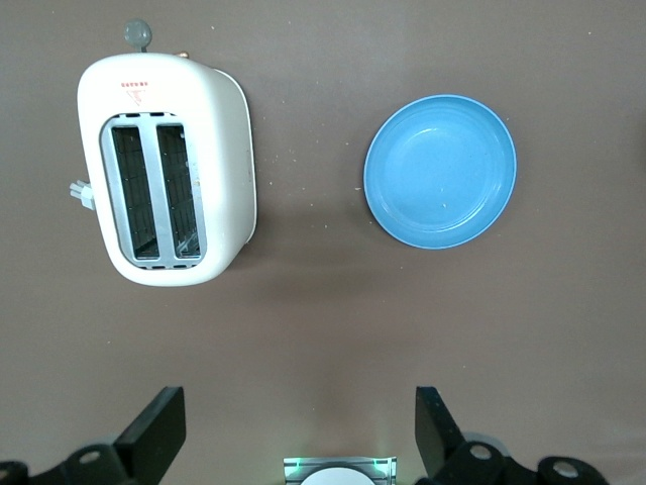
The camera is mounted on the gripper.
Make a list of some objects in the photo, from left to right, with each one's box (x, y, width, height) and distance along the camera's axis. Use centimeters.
white toaster: [71, 52, 185, 234]; 37.8 cm
blue plate: [364, 95, 152, 155]; 52.4 cm

